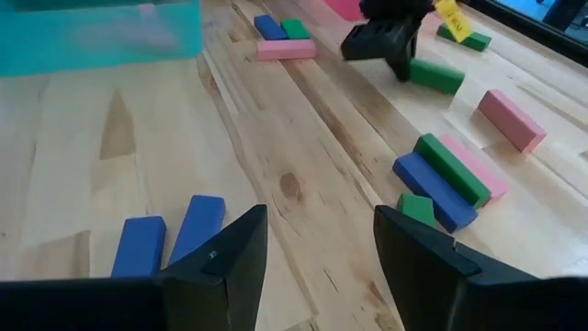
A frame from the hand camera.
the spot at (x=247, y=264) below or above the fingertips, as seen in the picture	Below
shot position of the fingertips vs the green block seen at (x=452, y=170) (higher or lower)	Lower
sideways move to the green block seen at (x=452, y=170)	Right by 11 cm
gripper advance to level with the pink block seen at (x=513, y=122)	21 cm
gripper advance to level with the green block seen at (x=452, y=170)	13 cm
